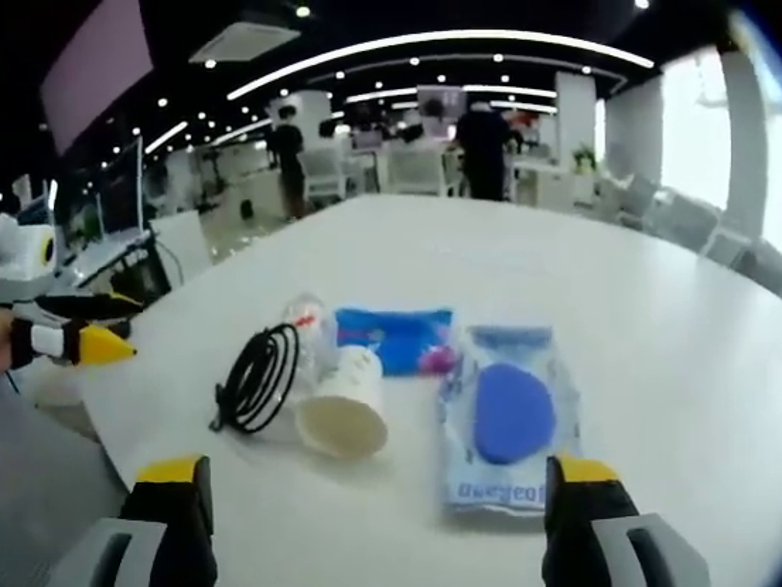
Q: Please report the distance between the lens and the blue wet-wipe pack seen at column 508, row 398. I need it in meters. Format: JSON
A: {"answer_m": 0.246}
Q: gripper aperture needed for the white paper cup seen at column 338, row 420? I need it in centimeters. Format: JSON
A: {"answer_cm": 6.0}
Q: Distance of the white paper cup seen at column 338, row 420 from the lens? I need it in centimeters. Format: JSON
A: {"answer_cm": 20.9}
